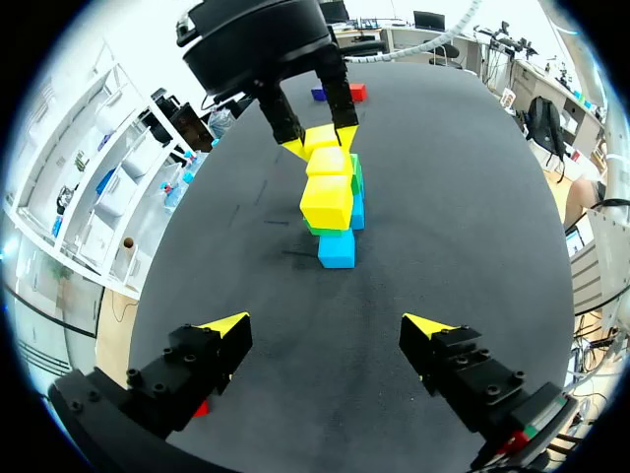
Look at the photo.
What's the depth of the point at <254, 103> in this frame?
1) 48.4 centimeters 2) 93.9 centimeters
1
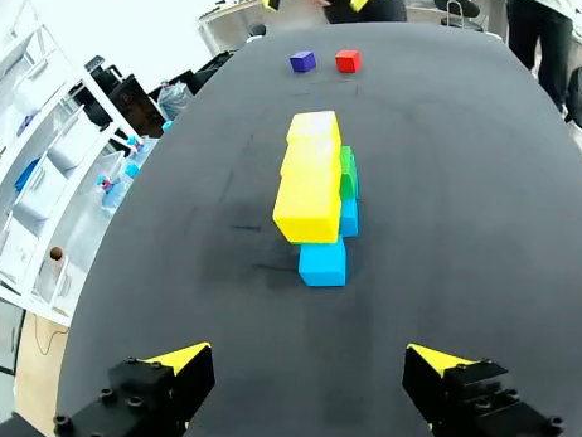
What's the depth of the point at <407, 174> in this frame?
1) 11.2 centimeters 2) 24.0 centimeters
2
